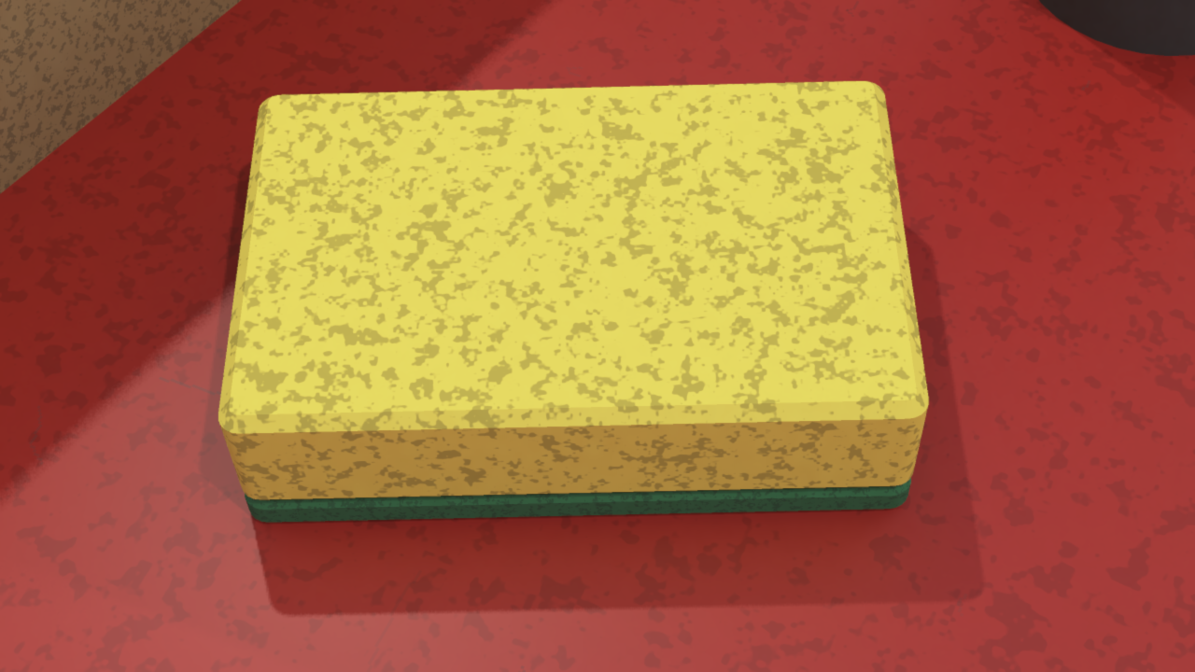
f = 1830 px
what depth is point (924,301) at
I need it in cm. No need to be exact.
32 cm
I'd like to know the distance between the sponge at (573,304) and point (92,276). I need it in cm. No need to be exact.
10 cm
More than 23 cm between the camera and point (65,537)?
Yes
